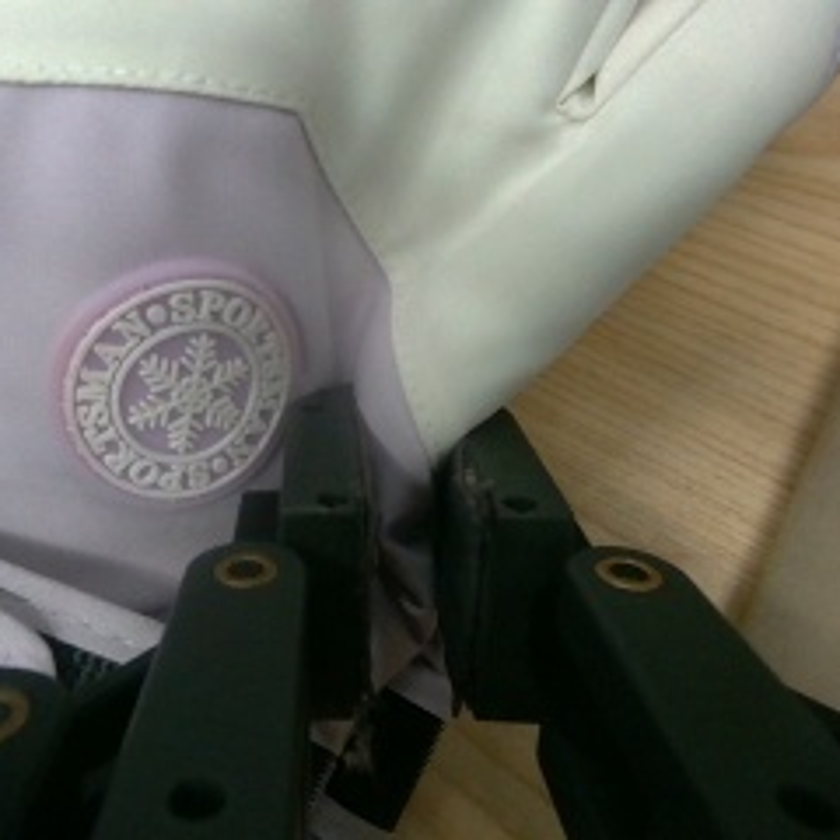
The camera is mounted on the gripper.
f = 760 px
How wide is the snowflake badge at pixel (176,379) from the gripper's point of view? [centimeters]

2.5 centimeters

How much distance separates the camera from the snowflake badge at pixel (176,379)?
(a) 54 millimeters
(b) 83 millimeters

b

